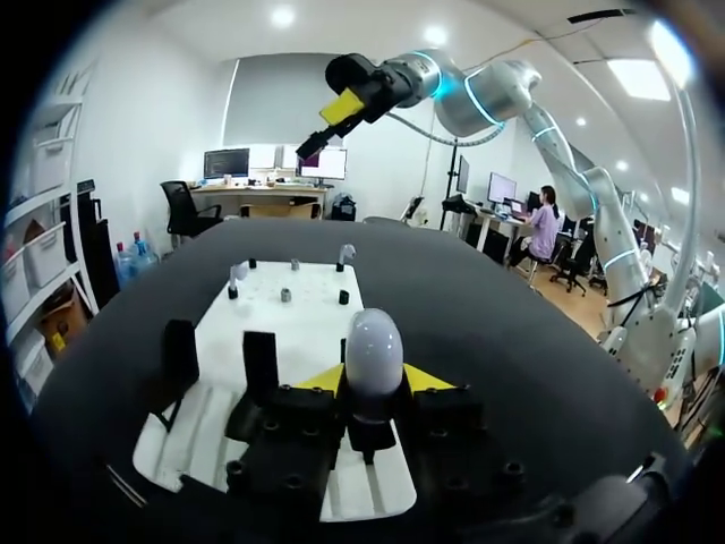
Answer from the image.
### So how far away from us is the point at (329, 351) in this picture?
around 7.0 in

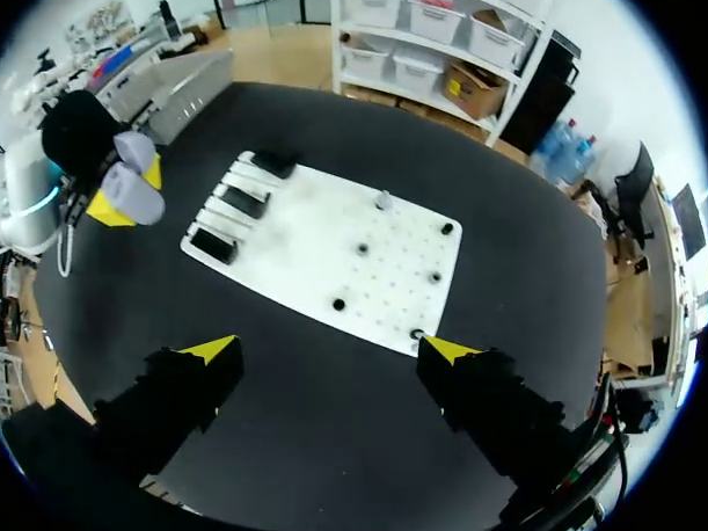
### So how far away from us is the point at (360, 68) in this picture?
around 48.3 in

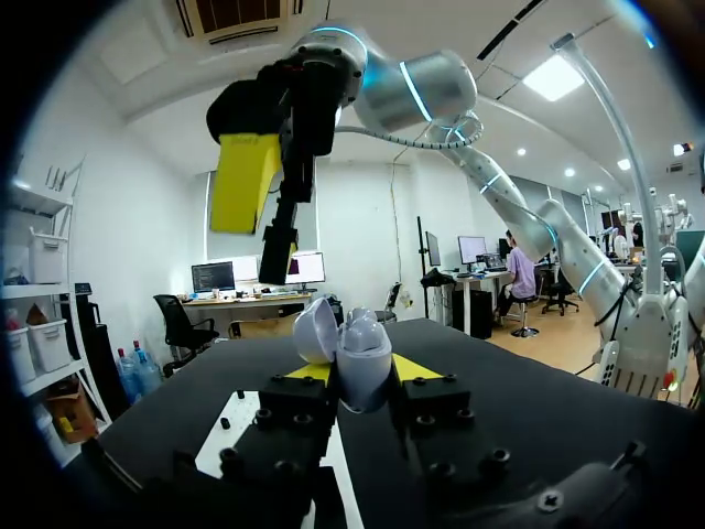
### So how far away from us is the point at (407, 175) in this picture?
around 119.7 in

